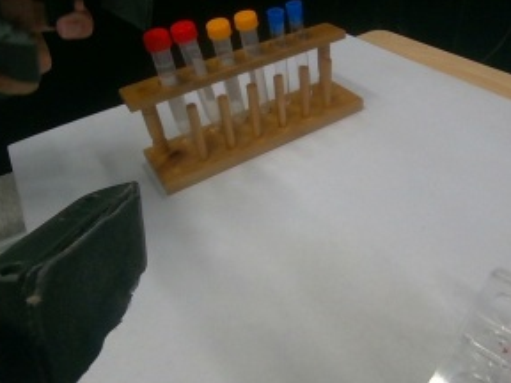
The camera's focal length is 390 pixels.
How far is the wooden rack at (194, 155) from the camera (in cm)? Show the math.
Physical size ≈ 20.3 cm
Edge pixels: (151, 138), (330, 65)
Size in the image = √((330 − 151)² + (138 − 65)²) = 193 px
Depth = focal length × physical size ÷ size in the image = 390 × 20.3 ÷ 193 = 41.0 cm
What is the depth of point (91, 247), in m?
0.07
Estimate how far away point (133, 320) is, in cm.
26.4
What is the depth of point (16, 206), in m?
1.30
